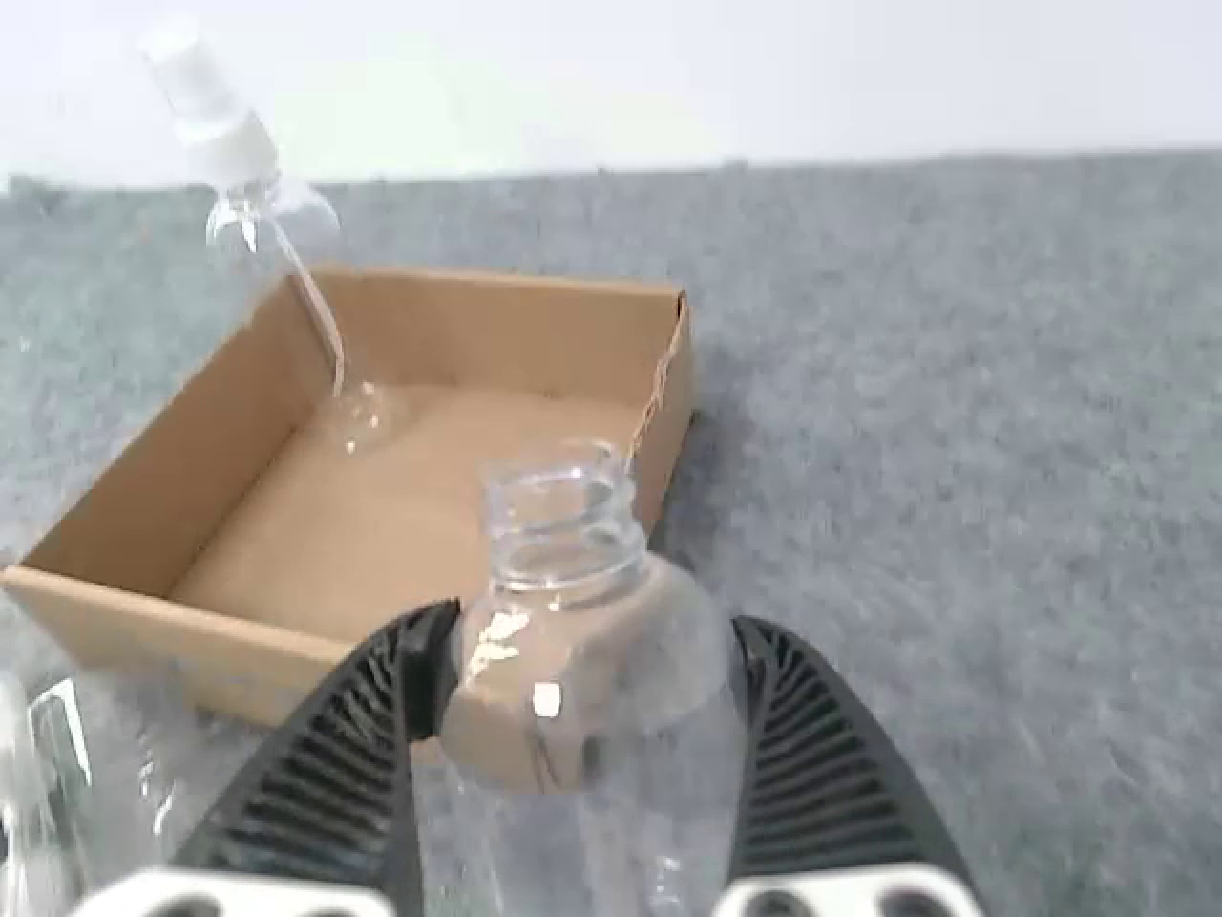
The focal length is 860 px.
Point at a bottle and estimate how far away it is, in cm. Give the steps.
Location: (273, 228)
Edge pixels: (221, 263), (326, 201)
Size in the image = sqrt((326 - 221)**2 + (263 - 201)**2) = 122 px
Physical size ~ 3.9 cm
Distance = focal length * physical size / size in the image = 860 * 3.9 / 122 = 27.5 cm
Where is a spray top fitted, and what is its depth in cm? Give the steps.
Location: (222, 134)
Edge pixels: (176, 122), (233, 92)
Size in the image = sqrt((233 - 176)**2 + (122 - 92)**2) = 64 px
Physical size ~ 1.8 cm
Distance = focal length * physical size / size in the image = 860 * 1.8 / 64 = 24.2 cm
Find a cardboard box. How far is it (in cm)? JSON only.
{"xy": [235, 553], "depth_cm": 29.5}
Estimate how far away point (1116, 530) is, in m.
0.26
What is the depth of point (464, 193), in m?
0.45
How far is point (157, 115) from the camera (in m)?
0.47
